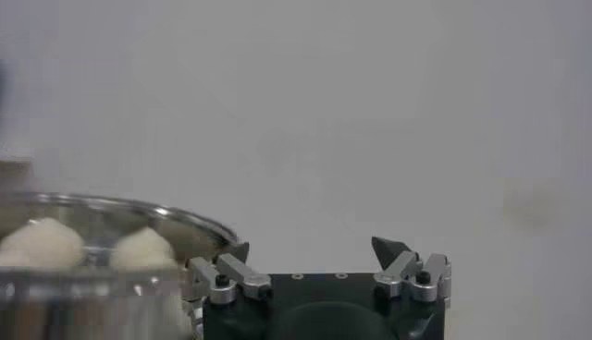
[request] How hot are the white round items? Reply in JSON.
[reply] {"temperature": null, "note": "can't tell from the photo"}
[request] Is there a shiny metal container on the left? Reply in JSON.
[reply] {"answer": "yes"}
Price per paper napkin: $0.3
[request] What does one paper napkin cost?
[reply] One paper napkin costs $0.3.
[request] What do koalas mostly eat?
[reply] Eucalyptus leaves
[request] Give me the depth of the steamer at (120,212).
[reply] I'd estimate 425 mm.
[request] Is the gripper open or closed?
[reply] It is open.
